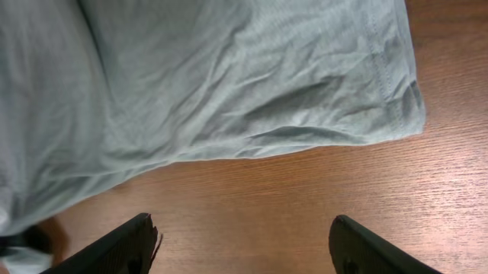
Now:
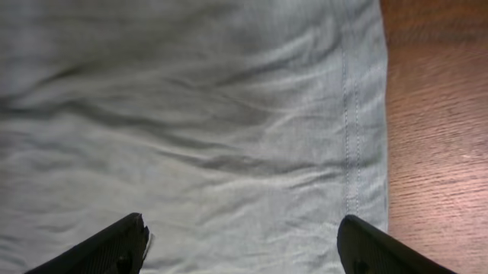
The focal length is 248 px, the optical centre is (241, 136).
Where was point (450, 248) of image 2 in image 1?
[413, 186]
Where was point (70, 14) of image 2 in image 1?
[155, 10]
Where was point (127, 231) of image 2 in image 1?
on the gripper
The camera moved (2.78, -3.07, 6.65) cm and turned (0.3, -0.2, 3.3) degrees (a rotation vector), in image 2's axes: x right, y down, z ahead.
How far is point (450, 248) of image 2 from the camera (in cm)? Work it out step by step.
Same point in image 1: (413, 186)
Lens distortion: small
Without the rotation = (413, 186) rotated by (-0.3, 0.2, -3.3) degrees = (417, 177)
Parallax in y = 177 - 248 = -71 px
Pixels from centre = 177 - 136 = 41 px
Depth = (focal length * move down - pixels from centre * move ahead) / parallax = (248 * (-3.07) - 41 * 6.65) / (-71) = (-761.36 - 272.65) / (-71) = -1034.01 / (-71) = 14.6 cm
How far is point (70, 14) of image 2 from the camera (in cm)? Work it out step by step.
Same point in image 1: (155, 10)
Lens distortion: small
Without the rotation = (155, 10) rotated by (-0.3, 0.2, -3.3) degrees = (149, 17)
Parallax in x = 149 - 70 = 79 px
Pixels from centre = 149 - 241 = -92 px
Depth = (focal length * move right - pixels from centre * move ahead) / parallax = (248 * 2.78 - (-92) * 6.65) / 79 = (689.44 - (-611.8)) / 79 = 1301.24 / 79 = 16.5 cm
